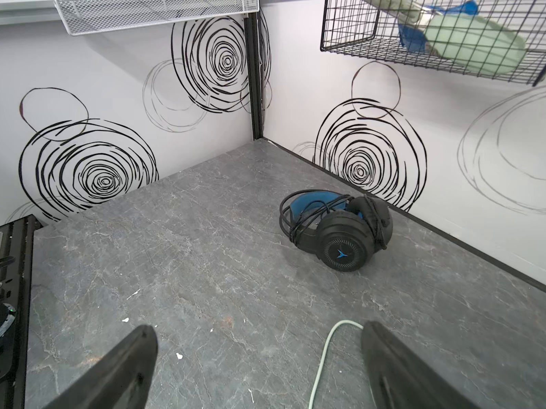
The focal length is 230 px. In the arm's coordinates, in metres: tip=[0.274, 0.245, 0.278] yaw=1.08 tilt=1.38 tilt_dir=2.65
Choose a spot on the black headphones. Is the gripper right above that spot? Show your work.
Black headphones: pixel (338, 230)
Spot straight below the gripper: below the picture
Offset right in the picture ≈ 0.130 m
Offset up in the picture ≈ 0.226 m
Picture right, in the arm's axes = (cos(yaw), sin(yaw)) = (cos(1.08), sin(1.08)) = (0.471, 0.882)
Picture up, in the arm's axes = (-sin(yaw), cos(yaw)) = (-0.882, 0.471)
Move = offset right * picture right + offset up * picture up = 0.130 * (0.471, 0.882) + 0.226 * (-0.882, 0.471) = (-0.138, 0.221) m
Goal = tip + move = (0.274, 0.245) + (-0.138, 0.221) = (0.136, 0.466) m
Length of the move = sqrt((-0.138)^2 + 0.221^2) = 0.261 m
Lined up (within 0.02 m)? 0.261 >= 0.02, so no
